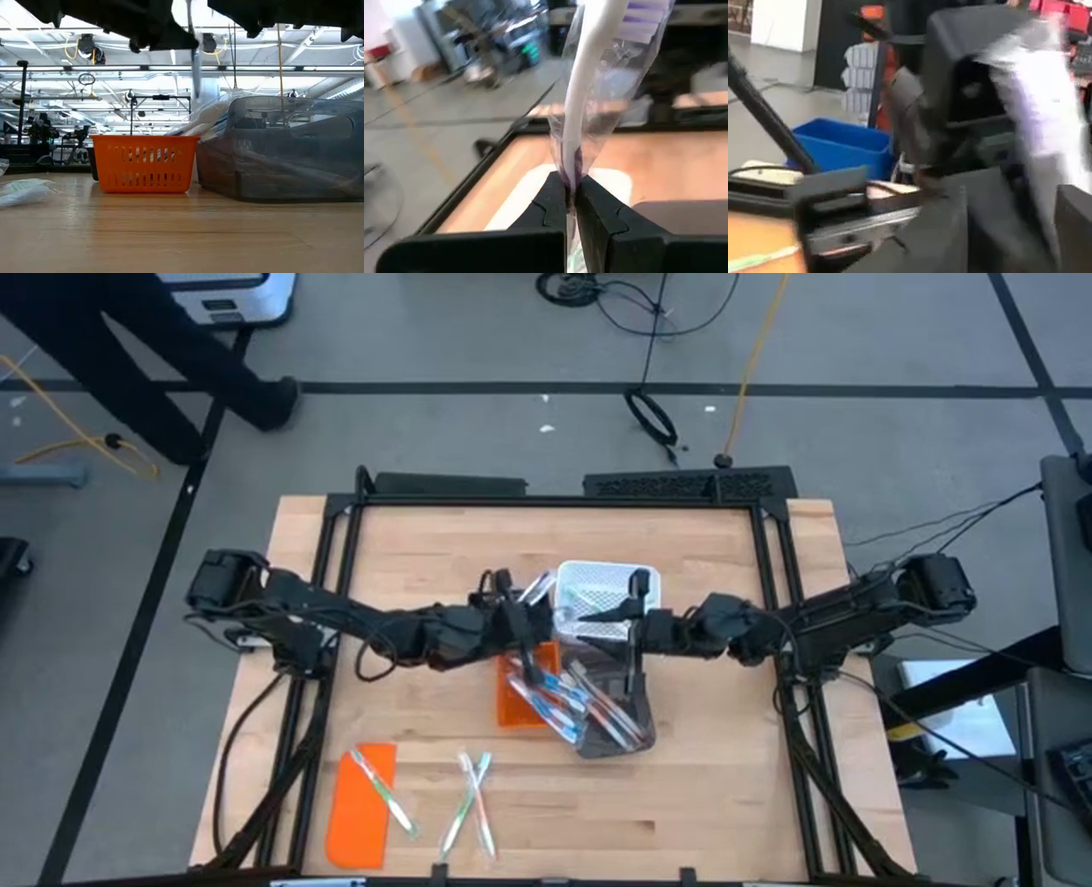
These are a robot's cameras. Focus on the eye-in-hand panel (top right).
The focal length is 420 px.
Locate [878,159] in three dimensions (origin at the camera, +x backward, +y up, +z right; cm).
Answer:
(-220.0, -11.9, -15.3)

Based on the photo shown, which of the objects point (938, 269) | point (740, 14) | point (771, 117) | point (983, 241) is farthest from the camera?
point (740, 14)

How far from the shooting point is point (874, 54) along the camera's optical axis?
8.509 ft

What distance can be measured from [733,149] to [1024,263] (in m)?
2.942

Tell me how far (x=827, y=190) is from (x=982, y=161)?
0.071 m

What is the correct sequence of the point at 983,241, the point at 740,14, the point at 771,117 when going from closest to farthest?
the point at 983,241 < the point at 771,117 < the point at 740,14

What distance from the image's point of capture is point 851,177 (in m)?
0.180

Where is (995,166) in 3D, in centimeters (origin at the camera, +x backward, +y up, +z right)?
(-19.3, -1.4, 4.1)

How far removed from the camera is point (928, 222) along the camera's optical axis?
8.1 centimetres

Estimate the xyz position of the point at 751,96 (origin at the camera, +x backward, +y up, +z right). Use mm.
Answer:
(-577, 53, -204)

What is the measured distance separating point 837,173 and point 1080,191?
0.112m

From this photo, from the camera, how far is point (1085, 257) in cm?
8.1

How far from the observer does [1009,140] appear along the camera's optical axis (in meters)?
0.196

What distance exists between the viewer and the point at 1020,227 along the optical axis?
0.163m

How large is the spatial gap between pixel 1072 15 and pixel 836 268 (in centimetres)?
217.4

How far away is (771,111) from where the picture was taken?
58.4 cm

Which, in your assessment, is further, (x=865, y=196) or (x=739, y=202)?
(x=739, y=202)

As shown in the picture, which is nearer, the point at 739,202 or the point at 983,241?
the point at 983,241

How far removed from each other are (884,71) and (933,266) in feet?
8.477

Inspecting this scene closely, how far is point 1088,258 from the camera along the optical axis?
7.8 cm

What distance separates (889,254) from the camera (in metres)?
0.069

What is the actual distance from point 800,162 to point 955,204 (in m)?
0.531

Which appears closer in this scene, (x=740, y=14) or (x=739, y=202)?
(x=739, y=202)
